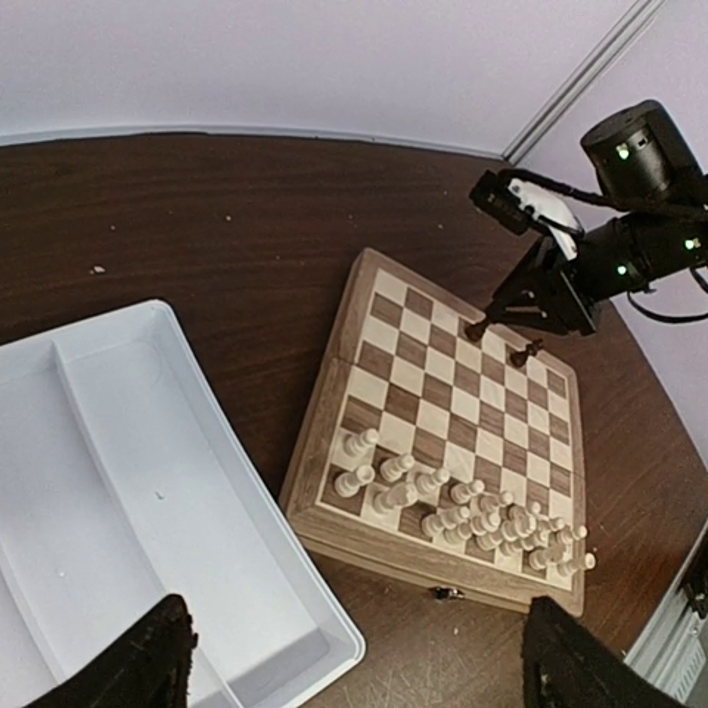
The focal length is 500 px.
Does the white tray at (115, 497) sit on the left-hand side of the gripper in this picture? True or false?
True

Is the square wooden chessboard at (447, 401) positioned less than 140 millimeters from the arm's fingertips? True or false?
False

Tool tip moves 90 millimeters along its heading. Still short of the white tray afterwards? True or false?
True

